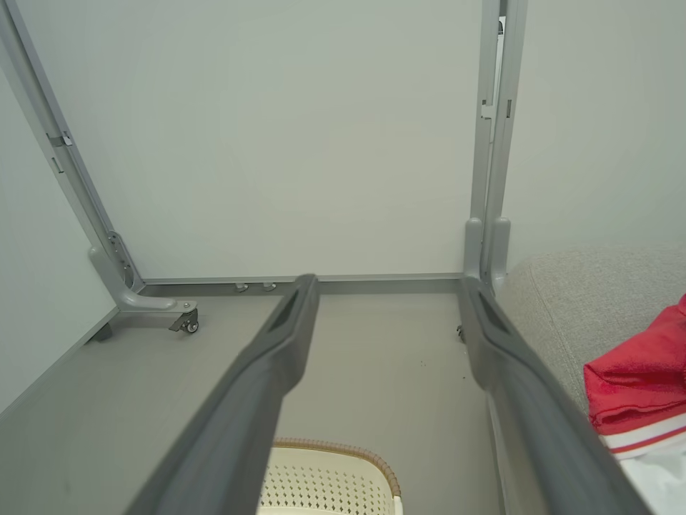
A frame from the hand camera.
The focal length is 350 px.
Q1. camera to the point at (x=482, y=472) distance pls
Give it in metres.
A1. 0.545 m

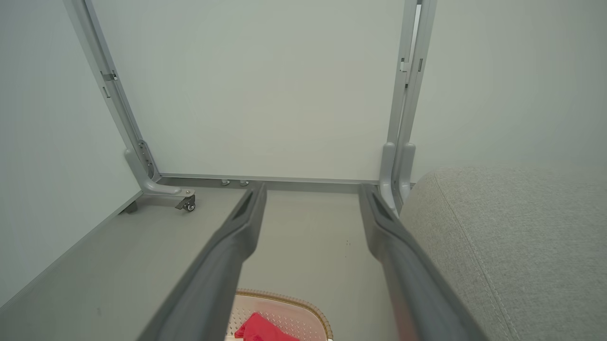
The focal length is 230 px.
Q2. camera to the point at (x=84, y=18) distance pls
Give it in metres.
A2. 0.655 m

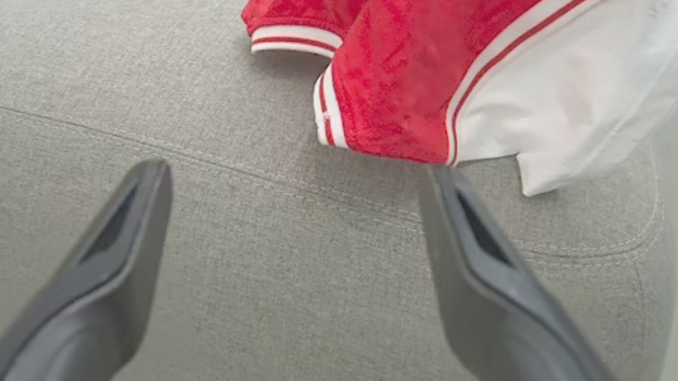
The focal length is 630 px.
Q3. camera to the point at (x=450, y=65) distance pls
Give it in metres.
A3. 0.312 m

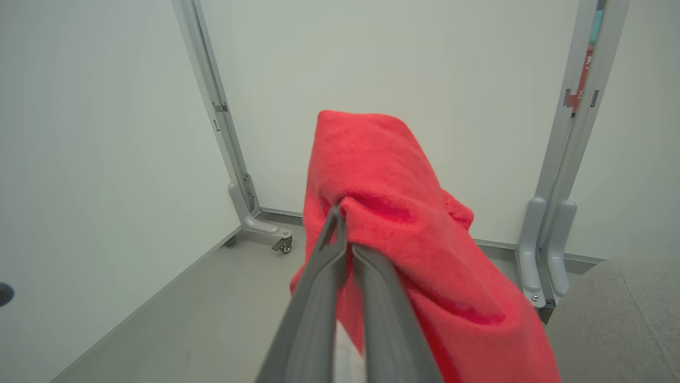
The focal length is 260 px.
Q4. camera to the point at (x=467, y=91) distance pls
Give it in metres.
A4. 0.611 m

